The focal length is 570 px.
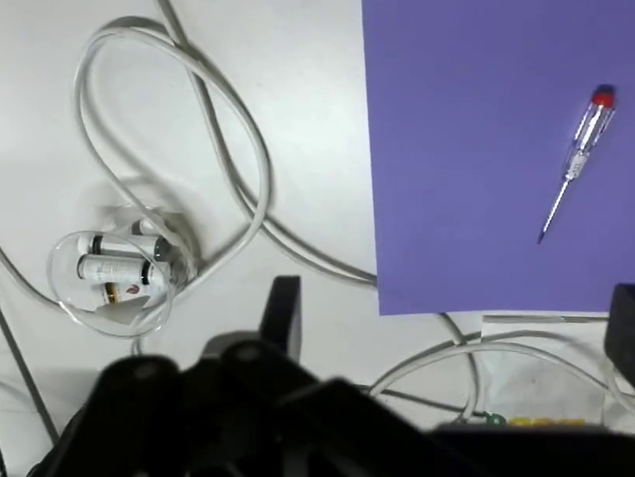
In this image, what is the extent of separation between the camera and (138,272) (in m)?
0.541

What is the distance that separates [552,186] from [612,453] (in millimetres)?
430

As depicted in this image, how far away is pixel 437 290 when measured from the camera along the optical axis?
0.552 m

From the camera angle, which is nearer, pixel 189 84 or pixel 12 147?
pixel 189 84

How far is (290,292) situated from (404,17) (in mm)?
356

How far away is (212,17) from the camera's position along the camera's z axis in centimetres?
47.1

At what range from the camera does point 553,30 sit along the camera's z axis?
424mm

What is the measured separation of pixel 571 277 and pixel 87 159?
0.467m

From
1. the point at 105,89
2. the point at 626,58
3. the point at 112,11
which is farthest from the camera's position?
the point at 105,89

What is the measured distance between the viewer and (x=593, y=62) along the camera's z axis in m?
0.429

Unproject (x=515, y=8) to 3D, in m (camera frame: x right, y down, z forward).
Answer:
(0.149, -0.172, 0.422)

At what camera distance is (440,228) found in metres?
0.522

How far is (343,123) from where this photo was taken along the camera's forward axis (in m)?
0.492

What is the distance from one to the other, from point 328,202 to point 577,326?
0.884 feet

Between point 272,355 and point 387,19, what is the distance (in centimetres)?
38.7

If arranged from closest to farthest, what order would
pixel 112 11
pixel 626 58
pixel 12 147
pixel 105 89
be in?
pixel 626 58
pixel 112 11
pixel 105 89
pixel 12 147

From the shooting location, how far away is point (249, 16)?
464 millimetres

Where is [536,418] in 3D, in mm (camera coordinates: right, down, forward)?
(235, 193, 603)

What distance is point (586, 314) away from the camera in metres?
0.536

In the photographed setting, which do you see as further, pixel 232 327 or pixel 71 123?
pixel 232 327

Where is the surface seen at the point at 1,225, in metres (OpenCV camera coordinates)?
(-0.325, -0.013, 0.612)

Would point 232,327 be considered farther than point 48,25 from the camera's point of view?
Yes

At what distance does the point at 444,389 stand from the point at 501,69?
1.122ft
